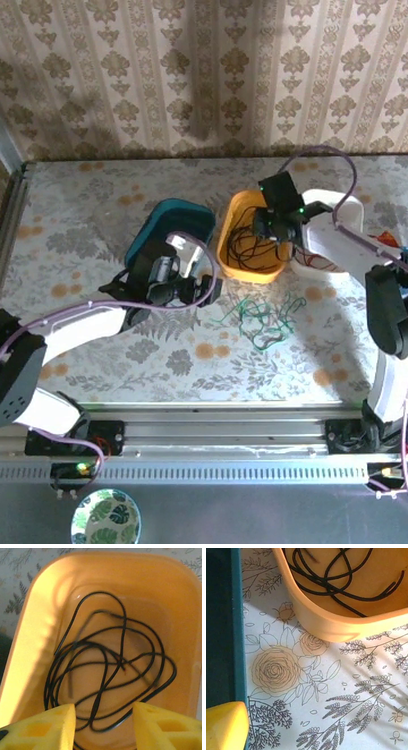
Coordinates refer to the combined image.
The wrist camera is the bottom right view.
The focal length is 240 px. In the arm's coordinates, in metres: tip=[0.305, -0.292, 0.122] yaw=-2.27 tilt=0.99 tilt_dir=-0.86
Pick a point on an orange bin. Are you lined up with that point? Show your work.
Orange bin: at (358, 625)
Going straight down, the gripper lands at: (316, 734)
Error right in the picture ≈ 0.019 m
Error up in the picture ≈ 0.063 m
Picture right, in the arm's axes = (cos(yaw), sin(yaw)) = (cos(-2.27), sin(-2.27)) = (-0.644, -0.765)
Picture up, in the arm's axes = (-sin(yaw), cos(yaw)) = (0.765, -0.644)
Move = error right × picture right + error up × picture up = 0.019 × (-0.644, -0.765) + 0.063 × (0.765, -0.644) = (0.036, -0.055) m
Target = tip + move = (0.305, -0.292) + (0.036, -0.055) = (0.341, -0.347) m
Length of the move = √(0.036² + (-0.055)²) = 0.066 m
Lined up (within 0.02 m)? 0.066 ≥ 0.02, so no
